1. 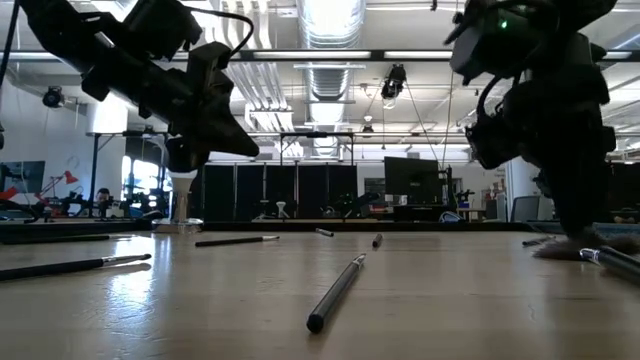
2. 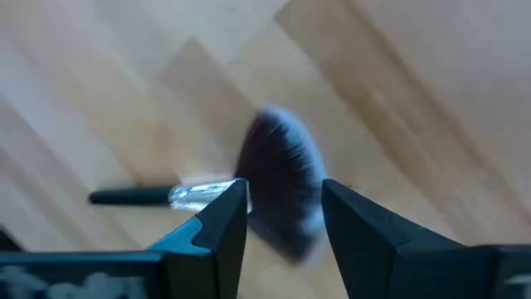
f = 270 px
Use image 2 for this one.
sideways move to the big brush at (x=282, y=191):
0.002 m left
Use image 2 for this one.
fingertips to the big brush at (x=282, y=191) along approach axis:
0.013 m
